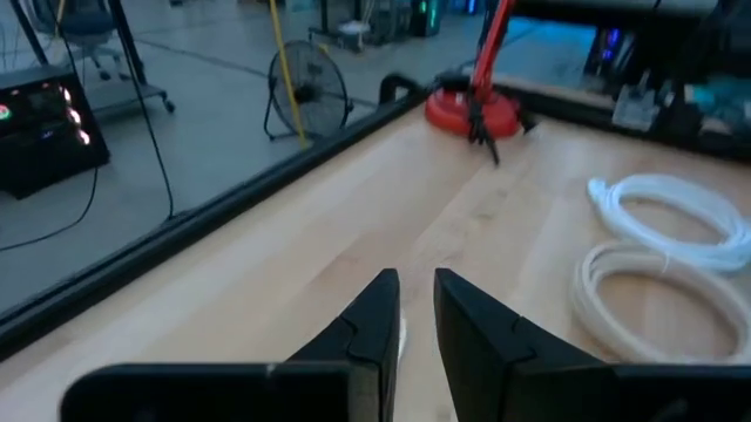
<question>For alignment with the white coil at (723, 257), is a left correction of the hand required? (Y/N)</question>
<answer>N.</answer>
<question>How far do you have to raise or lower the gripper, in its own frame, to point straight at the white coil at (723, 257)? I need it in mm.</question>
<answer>96 down</answer>
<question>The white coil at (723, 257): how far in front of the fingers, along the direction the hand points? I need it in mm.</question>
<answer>209</answer>
